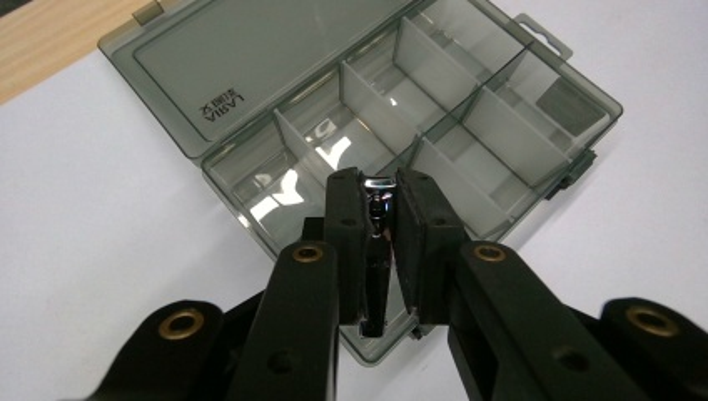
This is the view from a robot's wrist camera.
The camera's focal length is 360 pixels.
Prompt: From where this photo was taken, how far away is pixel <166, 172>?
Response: 22 centimetres

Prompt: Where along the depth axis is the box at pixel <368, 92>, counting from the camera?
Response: 20 centimetres

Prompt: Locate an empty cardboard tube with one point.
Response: I'd need a view that shows the empty cardboard tube, and this one doesn't.

